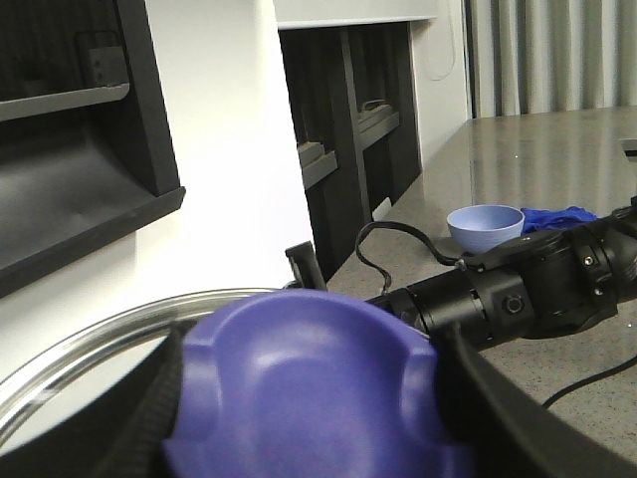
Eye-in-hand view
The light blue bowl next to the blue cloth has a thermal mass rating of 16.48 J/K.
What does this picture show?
A blurry purple-blue object fills the bottom of the view, with a round metal-rimmed shape behind it, a black robot arm with cables, dark shelves, and a light blue bowl beside a blue cloth on a speckled surface.
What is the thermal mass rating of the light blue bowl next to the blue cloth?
Its thermal mass rating is 16.48 J/K.
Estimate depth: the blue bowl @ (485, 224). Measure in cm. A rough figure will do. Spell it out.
one hundred three centimetres
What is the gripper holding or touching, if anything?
It appears to be holding a rounded purple-blue object.
